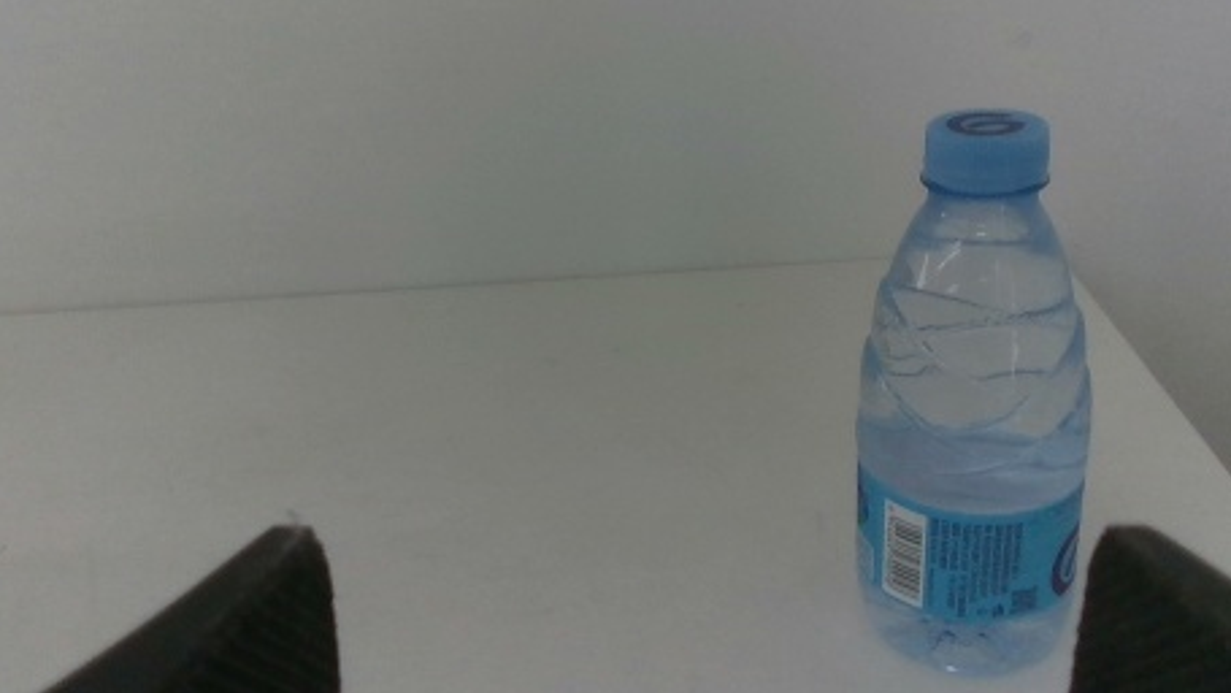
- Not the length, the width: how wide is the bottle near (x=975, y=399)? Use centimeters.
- 6.2 centimeters.
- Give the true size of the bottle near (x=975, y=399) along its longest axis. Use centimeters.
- 16.5 centimeters.
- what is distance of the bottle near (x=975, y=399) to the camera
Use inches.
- 13.2 inches.
